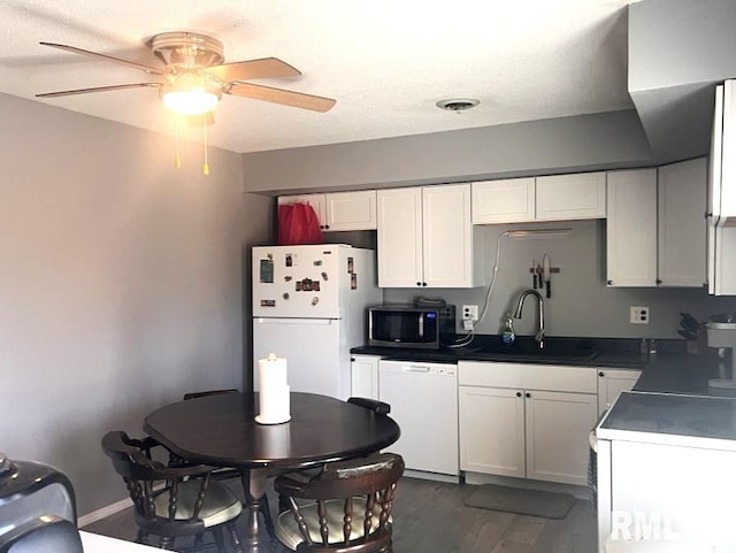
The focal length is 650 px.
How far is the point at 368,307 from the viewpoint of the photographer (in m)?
4.70

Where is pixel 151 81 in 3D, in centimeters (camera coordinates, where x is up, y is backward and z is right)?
(91, -303, -100)

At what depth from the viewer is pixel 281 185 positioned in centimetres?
460

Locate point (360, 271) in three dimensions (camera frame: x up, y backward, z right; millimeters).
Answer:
(32, -4590, -53)

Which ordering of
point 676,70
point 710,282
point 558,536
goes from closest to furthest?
point 676,70 → point 710,282 → point 558,536

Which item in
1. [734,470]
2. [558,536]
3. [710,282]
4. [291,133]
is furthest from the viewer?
[291,133]

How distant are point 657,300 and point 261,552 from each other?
275cm

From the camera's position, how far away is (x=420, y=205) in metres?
4.38

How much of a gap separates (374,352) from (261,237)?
4.24 ft

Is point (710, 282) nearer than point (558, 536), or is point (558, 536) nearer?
point (710, 282)

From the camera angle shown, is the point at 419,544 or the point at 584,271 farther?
the point at 584,271

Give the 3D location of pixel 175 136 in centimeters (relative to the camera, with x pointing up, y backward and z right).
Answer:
(89, -412, -122)

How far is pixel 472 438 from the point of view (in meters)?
4.09

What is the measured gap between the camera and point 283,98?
252cm

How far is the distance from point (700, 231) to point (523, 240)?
120cm

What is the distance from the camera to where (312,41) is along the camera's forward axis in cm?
248

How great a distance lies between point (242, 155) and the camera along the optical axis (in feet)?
15.5

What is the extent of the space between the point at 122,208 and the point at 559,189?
102 inches

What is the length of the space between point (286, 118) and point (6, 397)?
6.64 feet

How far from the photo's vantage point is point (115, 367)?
12.1ft

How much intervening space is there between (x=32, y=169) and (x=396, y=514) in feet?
8.69

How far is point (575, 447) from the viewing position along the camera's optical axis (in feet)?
12.5
